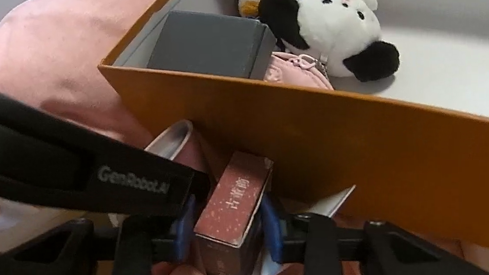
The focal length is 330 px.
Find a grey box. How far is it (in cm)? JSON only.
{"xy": [203, 43], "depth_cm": 20.9}
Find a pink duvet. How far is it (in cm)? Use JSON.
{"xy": [45, 51], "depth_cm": 21.4}
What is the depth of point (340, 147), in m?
0.138
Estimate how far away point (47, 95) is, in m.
0.208
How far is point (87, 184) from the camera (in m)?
0.073
